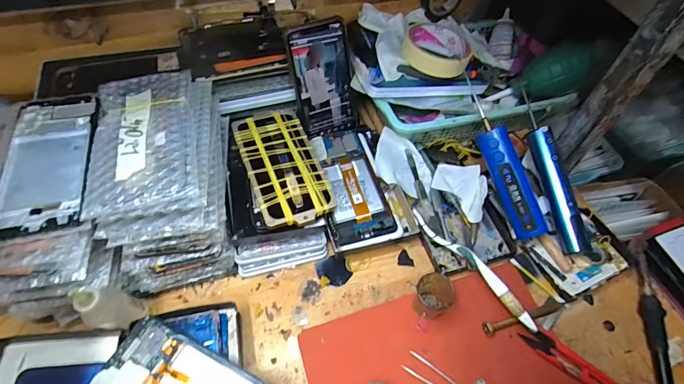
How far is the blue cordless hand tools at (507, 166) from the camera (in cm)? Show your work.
Edge pixels: (464, 72), (534, 237)
True size across the line of sight: about 21.3 cm
Size in the image = sqrt((534 - 464)^2 + (237 - 72)^2) = 179 px
Focal length: about 370 px
Distance from the camera = focal length * true size / size in the image = 370 * 21.3 / 179 = 44.0 cm
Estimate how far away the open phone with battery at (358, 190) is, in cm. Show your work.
Edge pixels: (338, 132), (368, 246)
True size across the line of sight: about 14.3 cm
Size in the image = sqrt((368 - 338)^2 + (246 - 132)^2) = 118 px
Distance from the camera = focal length * true size / size in the image = 370 * 14.3 / 118 = 44.8 cm
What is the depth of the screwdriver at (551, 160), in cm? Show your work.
Edge pixels: (521, 87), (580, 253)
True size across the line of sight: about 21.6 cm
Size in the image = sqrt((580 - 521)^2 + (253 - 87)^2) = 176 px
Distance from the camera = focal length * true size / size in the image = 370 * 21.6 / 176 = 45.4 cm
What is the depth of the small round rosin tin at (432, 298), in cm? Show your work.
Edge pixels: (434, 271), (434, 317)
True size across the line of sight: about 4.8 cm
Size in the image = 317 - 271 = 46 px
Distance from the camera = focal length * true size / size in the image = 370 * 4.8 / 46 = 38.6 cm
